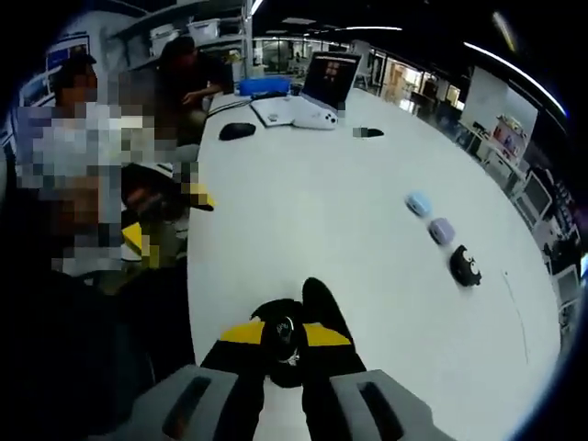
Input: Which lies at the greater depth: the spot at [303, 106] or the spot at [443, 197]?
Output: The spot at [303, 106]
Input: Distance of the spot at [443, 197] relative to the spot at [226, 183]?
Output: 47.8 centimetres
Input: what depth is the spot at [302, 231] at
Output: 27.2 centimetres
